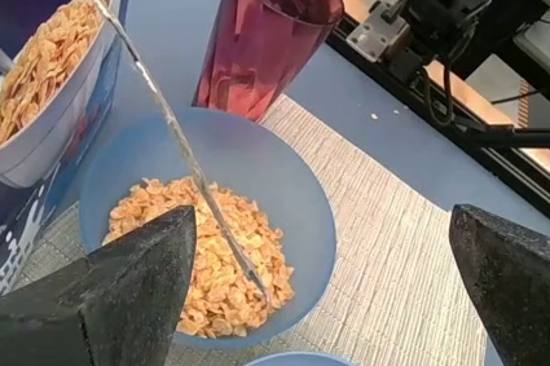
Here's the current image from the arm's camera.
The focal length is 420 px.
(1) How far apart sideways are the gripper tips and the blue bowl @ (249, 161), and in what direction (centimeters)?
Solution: Left 4.2 cm
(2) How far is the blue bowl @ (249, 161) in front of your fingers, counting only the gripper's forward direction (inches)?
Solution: 8.8 in
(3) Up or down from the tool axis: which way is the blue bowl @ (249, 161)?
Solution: Down
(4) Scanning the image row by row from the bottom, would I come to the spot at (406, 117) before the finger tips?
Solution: No
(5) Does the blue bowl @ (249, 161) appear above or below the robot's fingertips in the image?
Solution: Above
